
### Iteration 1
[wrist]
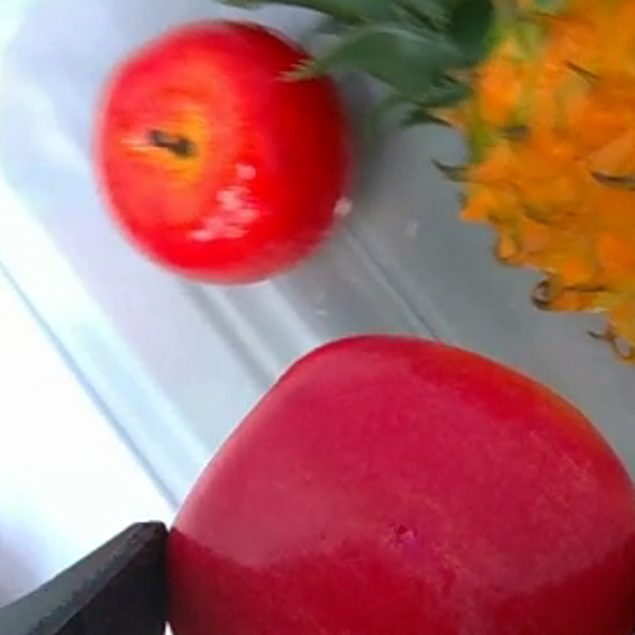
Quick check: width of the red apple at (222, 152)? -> 7.6 cm

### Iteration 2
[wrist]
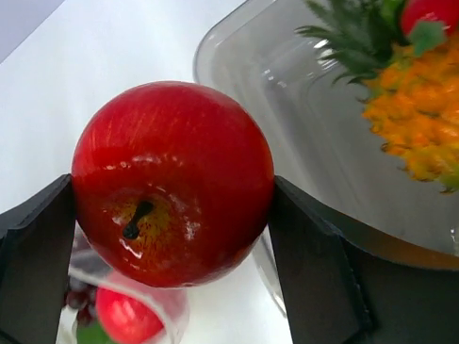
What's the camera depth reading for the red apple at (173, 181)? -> 11.0 cm
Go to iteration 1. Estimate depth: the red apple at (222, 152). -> 25.5 cm
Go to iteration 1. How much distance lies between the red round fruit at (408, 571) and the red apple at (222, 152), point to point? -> 17.9 cm
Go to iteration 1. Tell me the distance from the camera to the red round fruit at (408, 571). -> 11.5 cm
